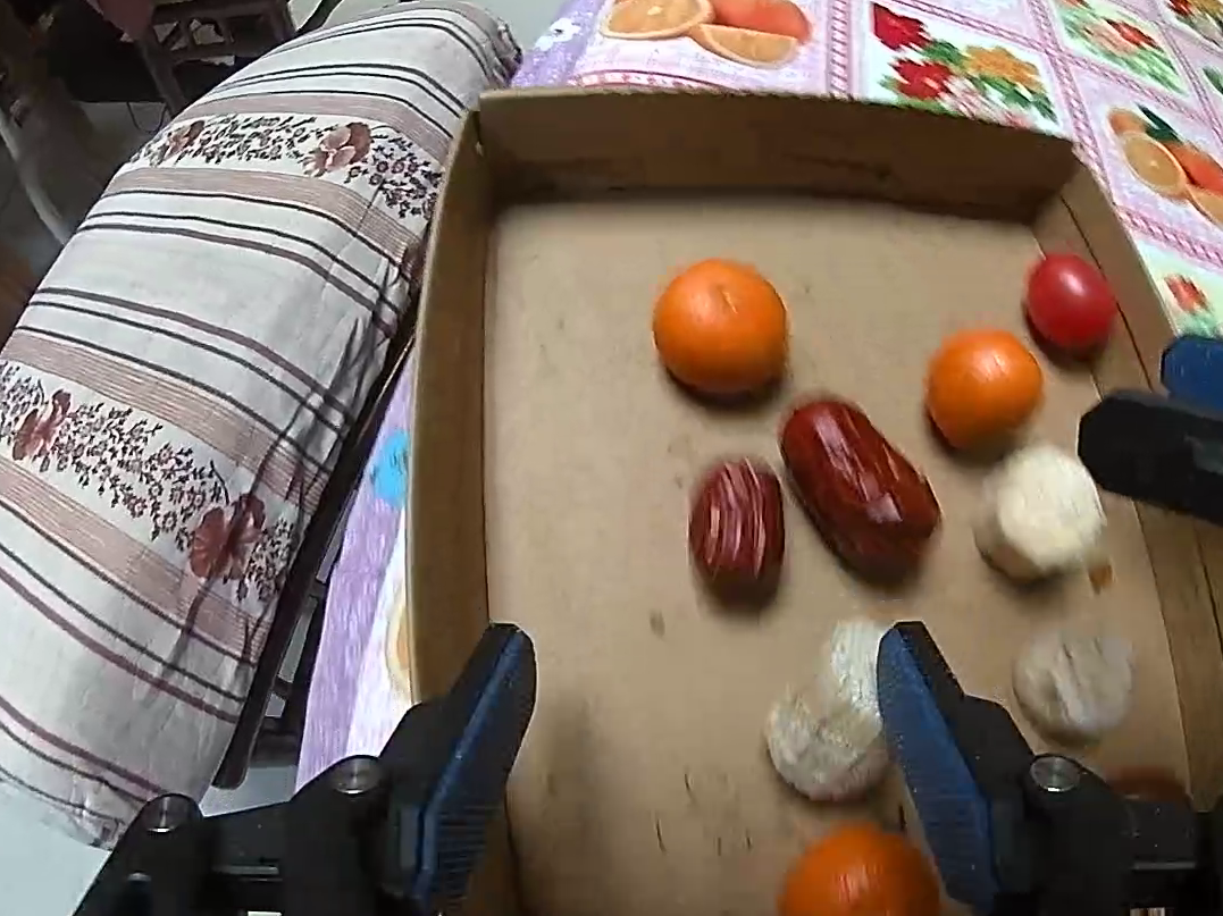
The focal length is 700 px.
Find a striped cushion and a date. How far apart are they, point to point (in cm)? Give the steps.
Striped cushion: pixel (143, 456), depth ~ 32.4 cm
Date: pixel (868, 503), depth ~ 15.2 cm
Difference in the image plane ~ 37.6 cm
Depth difference = 32.4 - 15.2 = 17.2 cm
Total distance = sqrt(difference in the image plane**2 + depth difference**2) = sqrt(37.6**2 + 17.2**2) = 41.3 cm
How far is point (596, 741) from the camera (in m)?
0.15
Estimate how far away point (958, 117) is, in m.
0.19
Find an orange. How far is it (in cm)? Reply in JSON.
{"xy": [862, 897], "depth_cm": 11.7}
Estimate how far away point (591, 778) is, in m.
0.14
